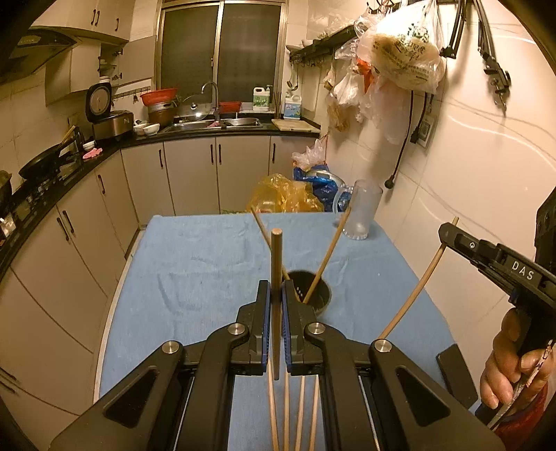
* **3D dist the wooden chopstick at (276, 257) to the spot at pixel (378, 61):** 656 mm
* **depth of the blue cloth at (195, 264):** 446 mm
* **the dark round holder at (318, 295) distance from lens:** 324 mm
* **viewer distance to the spot at pixel (194, 149):** 1275 mm
* **the wooden chopstick at (276, 257) depth (from camera):** 109 mm
* **distance the blue cloth at (195, 264) to the spot at pixel (134, 248):** 1335 mm
